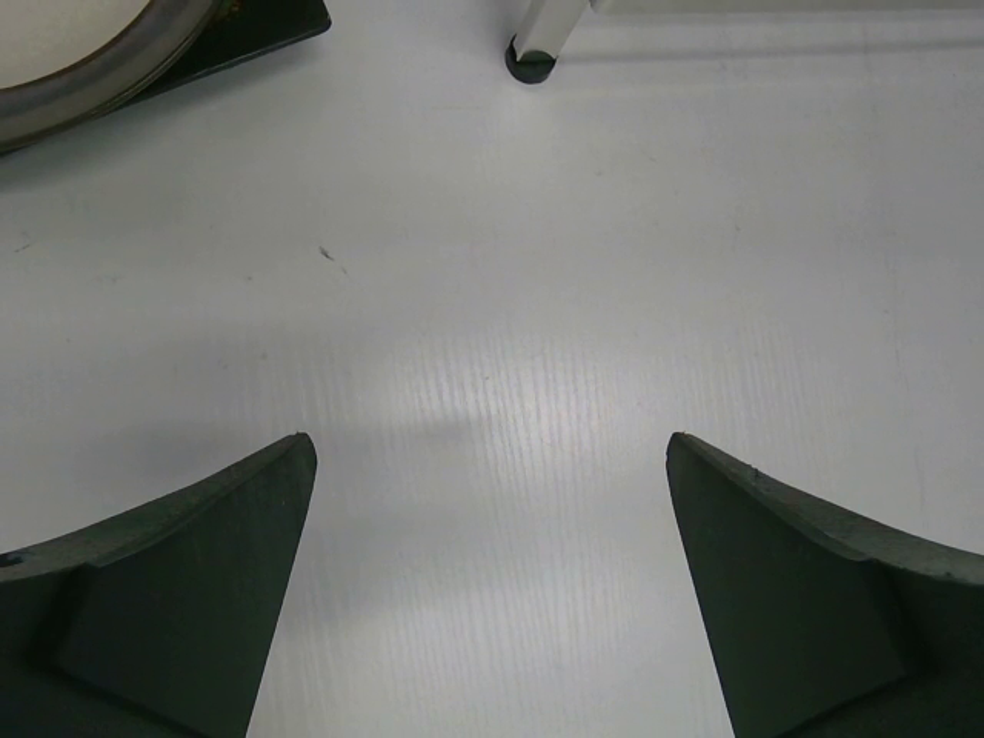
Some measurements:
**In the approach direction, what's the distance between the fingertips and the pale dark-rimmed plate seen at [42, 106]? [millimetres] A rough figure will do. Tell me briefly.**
The pale dark-rimmed plate: 119 mm.

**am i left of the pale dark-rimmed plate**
No.

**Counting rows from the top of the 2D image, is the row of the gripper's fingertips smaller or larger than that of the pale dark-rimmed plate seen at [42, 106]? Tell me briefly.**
The row number is larger for the gripper's fingertips.

